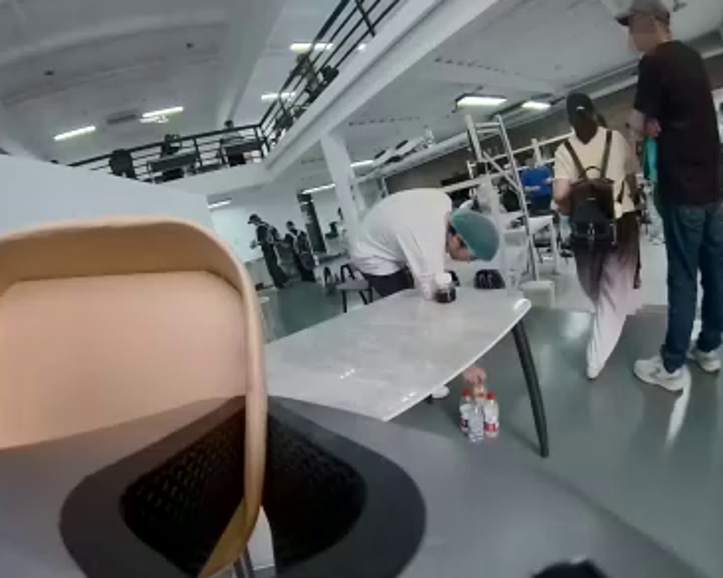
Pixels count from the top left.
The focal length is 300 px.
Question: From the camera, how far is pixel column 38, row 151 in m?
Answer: 3.65

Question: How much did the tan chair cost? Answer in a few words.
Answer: Can't tell from the photo.

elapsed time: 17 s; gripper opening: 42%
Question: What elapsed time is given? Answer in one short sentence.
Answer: The elapsed time is 17 s.

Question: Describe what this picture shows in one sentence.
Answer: In a large indoor space with an upper railing, a person in a white top bends over a pale table while others stand or walk nearby, with a tan chair in the foreground.

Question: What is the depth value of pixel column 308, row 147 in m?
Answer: 4.20

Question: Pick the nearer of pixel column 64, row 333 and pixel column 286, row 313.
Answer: pixel column 64, row 333

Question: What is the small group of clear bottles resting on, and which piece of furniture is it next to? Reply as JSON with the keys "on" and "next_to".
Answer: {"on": "floor", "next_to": "table"}

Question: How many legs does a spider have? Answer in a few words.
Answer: Eight legs.

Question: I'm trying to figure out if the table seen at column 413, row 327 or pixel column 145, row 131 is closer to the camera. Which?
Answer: table seen at column 413, row 327

